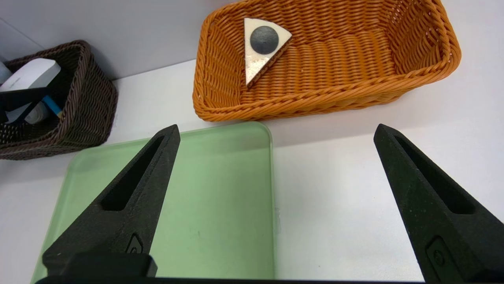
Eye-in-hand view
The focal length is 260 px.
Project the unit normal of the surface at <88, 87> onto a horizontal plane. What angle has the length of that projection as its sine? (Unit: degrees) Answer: 67°
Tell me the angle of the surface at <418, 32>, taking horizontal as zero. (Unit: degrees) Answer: 73°
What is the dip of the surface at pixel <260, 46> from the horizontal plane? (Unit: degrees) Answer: 32°
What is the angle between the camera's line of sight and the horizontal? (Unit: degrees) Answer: 59°
